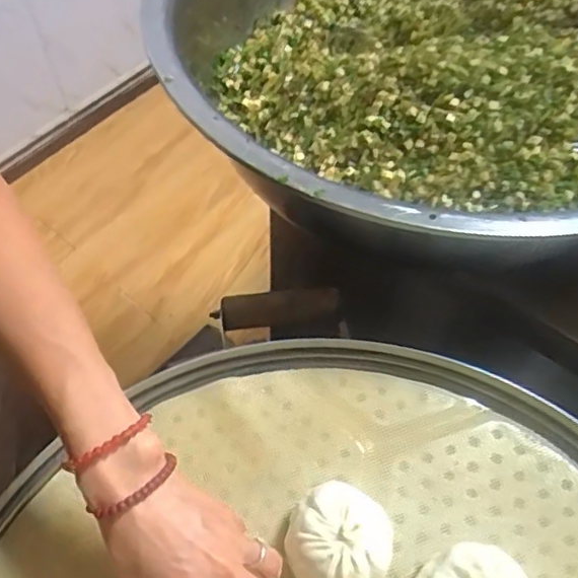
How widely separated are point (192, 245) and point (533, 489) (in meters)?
1.325

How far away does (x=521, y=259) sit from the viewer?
541mm

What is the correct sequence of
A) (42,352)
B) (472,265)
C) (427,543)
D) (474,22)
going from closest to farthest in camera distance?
(42,352)
(427,543)
(472,265)
(474,22)

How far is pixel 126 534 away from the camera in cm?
33.4

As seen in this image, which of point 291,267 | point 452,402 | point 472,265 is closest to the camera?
point 452,402

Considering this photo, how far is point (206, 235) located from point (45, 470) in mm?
1248

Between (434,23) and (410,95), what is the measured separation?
17.3 cm

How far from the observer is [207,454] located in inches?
18.14

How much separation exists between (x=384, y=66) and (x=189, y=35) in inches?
9.76

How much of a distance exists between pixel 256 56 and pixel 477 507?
0.527 m

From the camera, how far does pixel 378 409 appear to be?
48.1cm

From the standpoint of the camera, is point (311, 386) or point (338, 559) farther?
point (311, 386)

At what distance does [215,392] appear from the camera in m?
0.481

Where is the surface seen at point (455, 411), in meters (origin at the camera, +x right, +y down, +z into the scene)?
(0.126, 0.094, 0.480)

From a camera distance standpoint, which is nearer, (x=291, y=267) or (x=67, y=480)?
(x=67, y=480)

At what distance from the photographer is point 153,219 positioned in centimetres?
175.8

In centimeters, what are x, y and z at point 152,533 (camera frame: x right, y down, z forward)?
(-7.7, 13.6, 33.4)

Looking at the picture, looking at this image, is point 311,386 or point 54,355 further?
point 311,386

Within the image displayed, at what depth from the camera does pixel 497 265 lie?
538mm

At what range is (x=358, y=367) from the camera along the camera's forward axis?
0.497m

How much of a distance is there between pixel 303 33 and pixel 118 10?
1154 mm

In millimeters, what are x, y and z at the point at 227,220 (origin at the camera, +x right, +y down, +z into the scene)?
(-172, -187, 1654)

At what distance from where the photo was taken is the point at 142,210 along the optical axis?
69.95 inches
